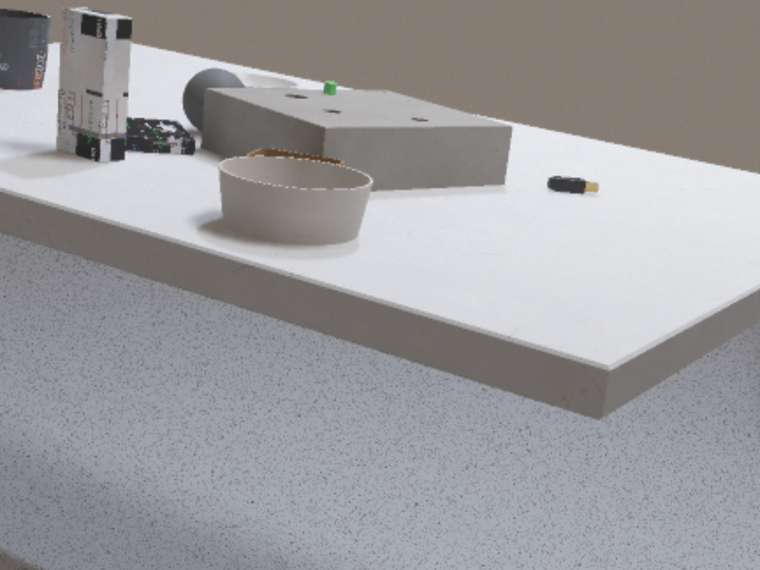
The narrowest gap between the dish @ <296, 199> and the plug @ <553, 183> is 0.254 metres.
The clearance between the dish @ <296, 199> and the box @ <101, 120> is 0.151 metres.
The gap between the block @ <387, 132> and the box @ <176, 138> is 0.011 metres.
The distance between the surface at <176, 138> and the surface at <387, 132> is 0.174 metres.
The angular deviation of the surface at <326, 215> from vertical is 9°.
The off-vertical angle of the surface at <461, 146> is 0°.
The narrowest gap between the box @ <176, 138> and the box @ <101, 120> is 0.021 metres.
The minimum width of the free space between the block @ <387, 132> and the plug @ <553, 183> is 0.035 metres.
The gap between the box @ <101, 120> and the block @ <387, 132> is 0.091 metres.
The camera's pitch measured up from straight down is 74°.
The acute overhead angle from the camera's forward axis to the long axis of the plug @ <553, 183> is 81°.
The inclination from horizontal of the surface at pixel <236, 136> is 90°.
